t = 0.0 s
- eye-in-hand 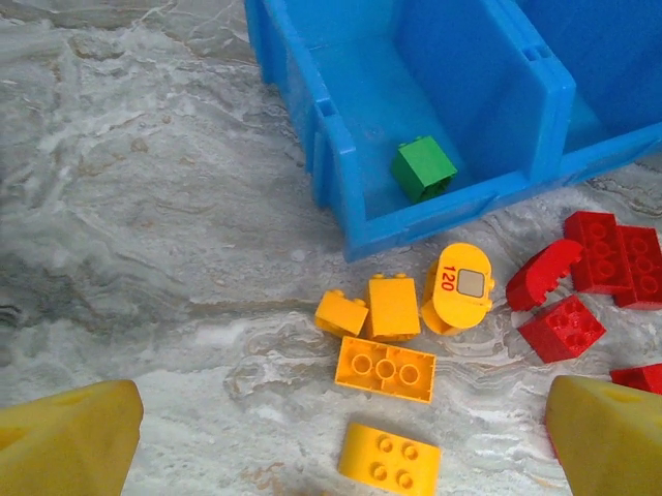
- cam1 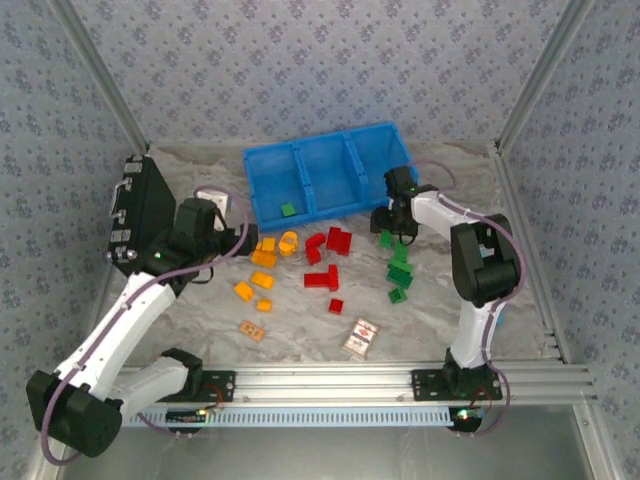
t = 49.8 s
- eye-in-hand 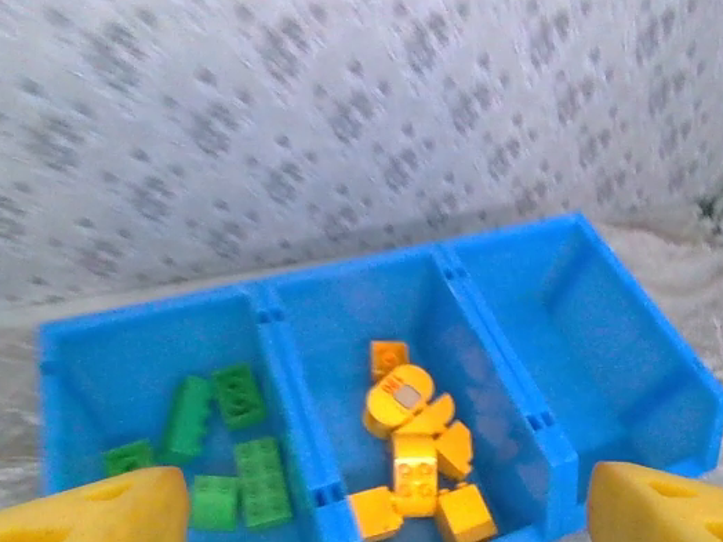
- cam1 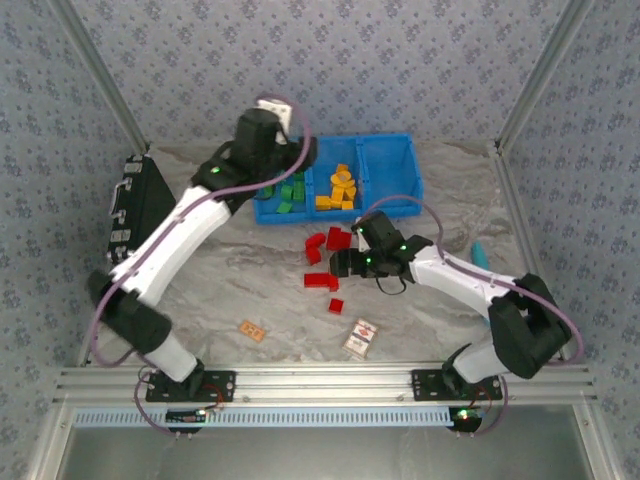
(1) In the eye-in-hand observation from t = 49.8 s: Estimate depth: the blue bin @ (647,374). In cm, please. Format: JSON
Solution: {"answer_cm": 44.7}
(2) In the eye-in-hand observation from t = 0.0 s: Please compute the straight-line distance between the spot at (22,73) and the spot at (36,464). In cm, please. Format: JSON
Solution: {"answer_cm": 42.4}
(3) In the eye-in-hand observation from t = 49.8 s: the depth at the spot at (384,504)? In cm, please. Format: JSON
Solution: {"answer_cm": 38.9}
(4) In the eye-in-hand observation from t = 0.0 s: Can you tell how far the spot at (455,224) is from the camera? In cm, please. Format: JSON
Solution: {"answer_cm": 30.6}
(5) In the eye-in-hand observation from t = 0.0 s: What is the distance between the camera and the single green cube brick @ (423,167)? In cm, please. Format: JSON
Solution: {"answer_cm": 31.3}
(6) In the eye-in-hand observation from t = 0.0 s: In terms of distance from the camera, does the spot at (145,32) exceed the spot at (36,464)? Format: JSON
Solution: {"answer": true}
